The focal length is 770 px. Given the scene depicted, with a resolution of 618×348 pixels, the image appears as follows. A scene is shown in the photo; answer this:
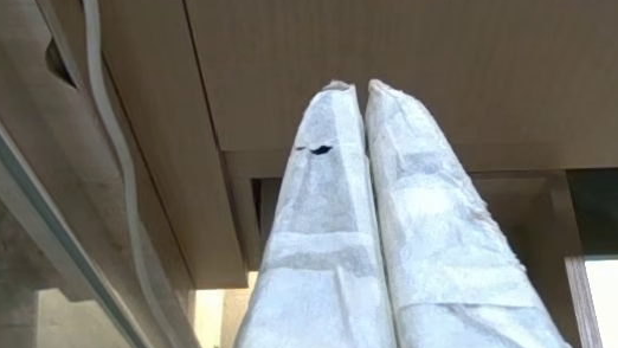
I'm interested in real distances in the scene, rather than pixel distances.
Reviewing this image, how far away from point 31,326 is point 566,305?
441 millimetres

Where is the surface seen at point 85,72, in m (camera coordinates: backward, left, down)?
(-0.448, 0.130, -0.059)

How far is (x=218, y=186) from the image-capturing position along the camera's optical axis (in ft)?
2.132

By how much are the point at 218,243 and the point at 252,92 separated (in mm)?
258

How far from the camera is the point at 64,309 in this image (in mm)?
528

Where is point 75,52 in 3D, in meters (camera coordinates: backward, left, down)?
(-0.431, 0.131, -0.068)

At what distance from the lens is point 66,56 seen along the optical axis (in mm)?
421

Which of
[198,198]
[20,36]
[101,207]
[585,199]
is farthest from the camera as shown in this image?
[585,199]

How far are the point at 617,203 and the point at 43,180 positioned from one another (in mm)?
656

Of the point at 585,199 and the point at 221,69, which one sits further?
the point at 585,199

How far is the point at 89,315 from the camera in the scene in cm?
58.6

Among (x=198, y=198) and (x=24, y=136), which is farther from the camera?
(x=198, y=198)

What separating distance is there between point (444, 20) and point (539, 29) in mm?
62

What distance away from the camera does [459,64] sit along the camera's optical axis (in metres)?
0.512

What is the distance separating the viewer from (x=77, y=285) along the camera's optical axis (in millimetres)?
551

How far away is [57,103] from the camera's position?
446 mm

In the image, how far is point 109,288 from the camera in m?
0.604

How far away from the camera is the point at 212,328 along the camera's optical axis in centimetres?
95.6

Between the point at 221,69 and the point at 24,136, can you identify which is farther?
the point at 221,69

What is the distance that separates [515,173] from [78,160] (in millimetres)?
397

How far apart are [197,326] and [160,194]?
24.7cm

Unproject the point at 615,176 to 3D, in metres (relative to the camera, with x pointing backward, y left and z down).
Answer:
(-0.893, -0.351, 0.004)

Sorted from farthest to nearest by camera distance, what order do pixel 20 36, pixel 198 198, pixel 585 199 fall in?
1. pixel 585 199
2. pixel 198 198
3. pixel 20 36
